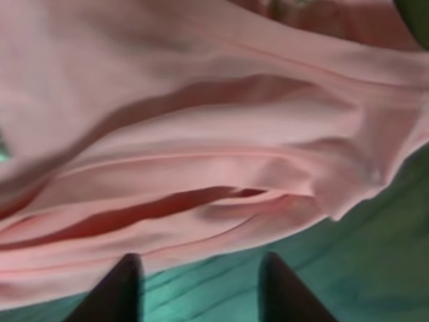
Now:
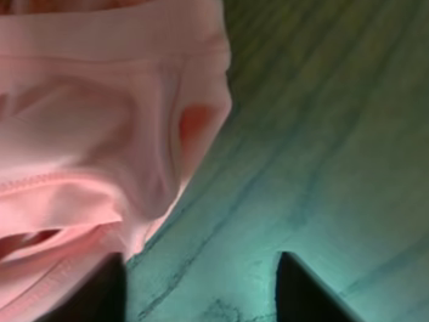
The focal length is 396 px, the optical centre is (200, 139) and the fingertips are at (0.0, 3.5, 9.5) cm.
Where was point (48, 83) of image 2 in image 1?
[295, 80]
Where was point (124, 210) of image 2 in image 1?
[320, 188]
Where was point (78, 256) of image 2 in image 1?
[271, 214]
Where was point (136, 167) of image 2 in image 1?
[356, 158]
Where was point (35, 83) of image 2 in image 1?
[283, 77]
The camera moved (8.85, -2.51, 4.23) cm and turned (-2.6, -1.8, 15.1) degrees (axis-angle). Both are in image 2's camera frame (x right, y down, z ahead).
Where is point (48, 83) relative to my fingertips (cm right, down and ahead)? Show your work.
Same point in image 1: (295, 80)
Lens distortion: small
With the camera's turn undone = (295, 80) rotated by (2.6, 1.8, -15.1) degrees = (288, 36)
Shift in x = 288 − 48 = 240 px
Pixels from centre = 288 − 200 = 88 px
Depth = (focal length × move right − pixels from centre × move ahead) / shift = (396 × 8.85 − 88 × 4.23) / 240 = (3504.6 − 372.24) / 240 = 3132.36 / 240 = 13.1 cm
Right of the camera = (x − centre x) × depth / focal length = (48 − 200) × 13.1 / 396 = -5.0 cm
Down from the camera = (y − centre y) × depth / focal length = (83 − 139) × 13.1 / 396 = -1.9 cm
From the fingertips = (right, down, depth) − fingertips = (-5.0, -1.9, 13.1) − (0.0, 3.5, 9.5) = (-5.0, -5.4, 3.6) cm
Between the fingers? no
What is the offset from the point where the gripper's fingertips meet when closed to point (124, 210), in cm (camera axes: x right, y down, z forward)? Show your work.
Same point in image 1: (320, 188)
Lens distortion: small
With the camera's turn undone = (320, 188) rotated by (2.6, 1.8, -15.1) degrees = (340, 136)
Shift in x = 340 − 124 = 216 px
Pixels from centre = 340 − 200 = 140 px
Depth = (focal length × move right − pixels from centre × move ahead) / shift = (396 × 8.85 − 140 × 4.23) / 216 = (3504.6 − 592.2) / 216 = 2912.4 / 216 = 13.5 cm
Right of the camera = (x − centre x) × depth / focal length = (124 − 200) × 13.5 / 396 = -2.6 cm
Down from the camera = (y − centre y) × depth / focal length = (210 − 139) × 13.5 / 396 = 2.4 cm
From the fingertips = (right, down, depth) − fingertips = (-2.6, 2.4, 13.5) − (0.0, 3.5, 9.5) = (-2.6, -1.1, 4.0) cm
Between the fingers? no
